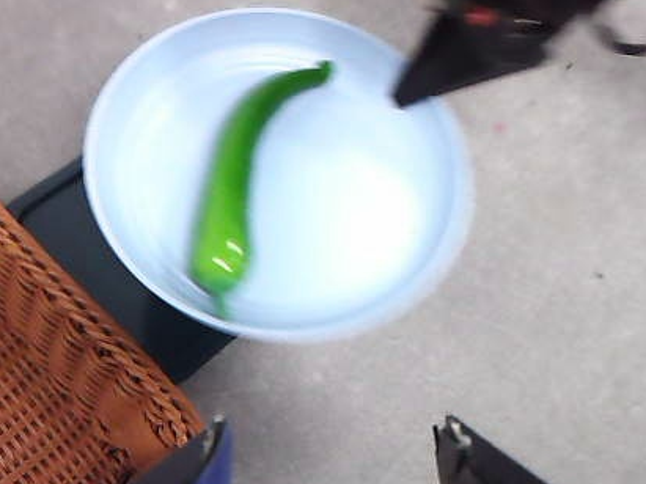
Looking at the picture, what's the actual width of the shallow blue plate?
1: 27.6 centimetres
2: 18.0 centimetres
2

How far is the glossy dark-green pepper located at (x=236, y=187) to the shallow blue plate located at (x=356, y=220)?
1: 6.0 centimetres
2: 15.9 centimetres
3: 9.8 centimetres
1

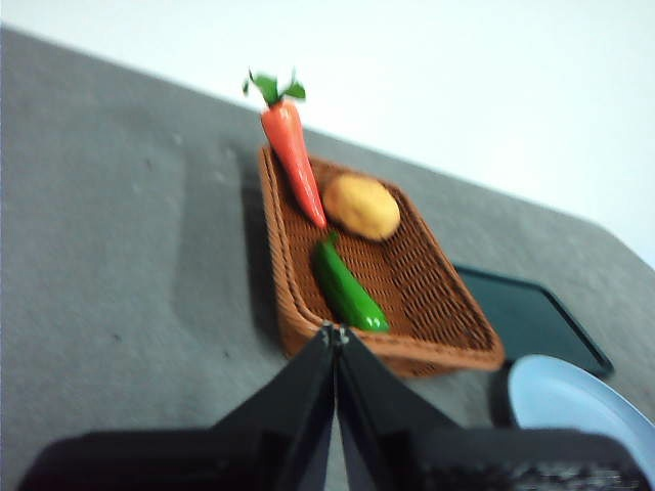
Looking at the picture, what's the actual width of the round yellow fruit?
1: 29.0 centimetres
2: 3.1 centimetres
3: 13.8 centimetres
4: 6.5 centimetres
4

How far is the green pepper located at (x=346, y=289) to the red-orange carrot located at (x=291, y=159)?
1: 10.8 centimetres
2: 17.3 centimetres
2

